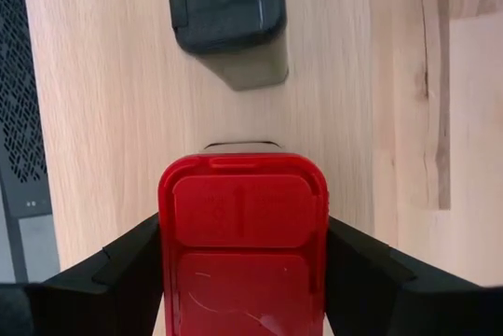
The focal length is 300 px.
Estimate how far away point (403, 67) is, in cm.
26.9
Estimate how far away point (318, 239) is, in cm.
8.1
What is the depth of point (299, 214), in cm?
8.1
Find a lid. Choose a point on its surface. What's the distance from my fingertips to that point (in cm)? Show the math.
Where the fingertips would meet: pixel (240, 224), depth ≈ 11.0 cm
Lid: pixel (220, 26), depth ≈ 8.1 cm
Forward = object depth - fingertip depth = 8.1 - 11.0 = -2.9 cm
Right of the fingertips ≈ -0.8 cm
Down from the fingertips ≈ -5.8 cm
Distance = sqrt(forward^2 + right^2 + down^2) = sqrt((-2.9)^2 + (-0.8)^2 + (-5.8)^2) = 6.5 cm
